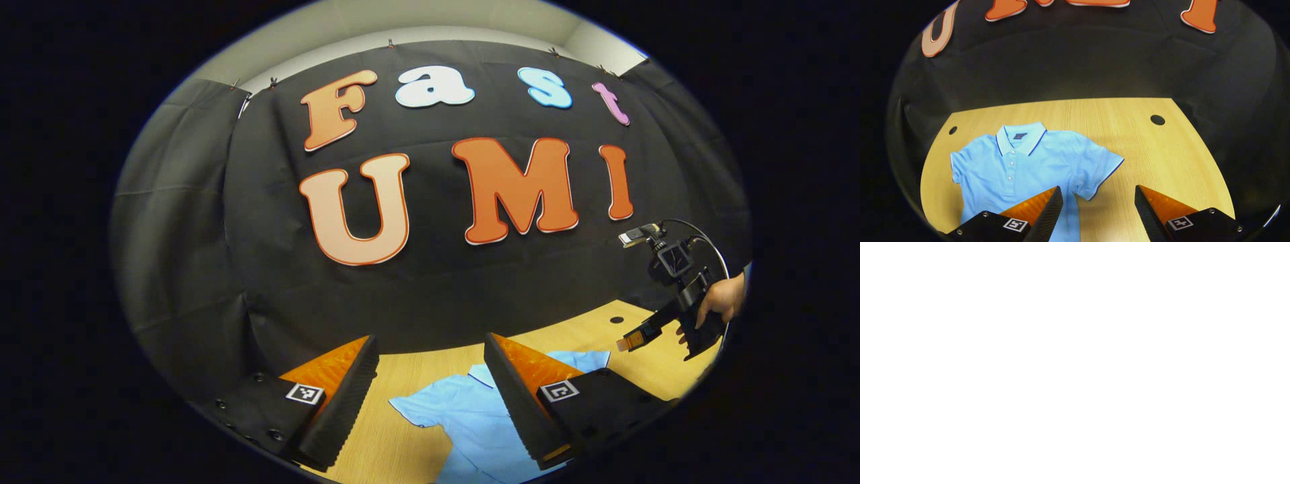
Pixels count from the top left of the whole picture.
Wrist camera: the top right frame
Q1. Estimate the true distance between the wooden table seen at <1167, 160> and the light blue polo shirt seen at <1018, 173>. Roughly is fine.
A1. 0.37 metres

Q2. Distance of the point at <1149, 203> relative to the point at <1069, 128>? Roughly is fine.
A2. 0.33 metres

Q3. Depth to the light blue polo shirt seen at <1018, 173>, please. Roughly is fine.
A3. 0.30 metres

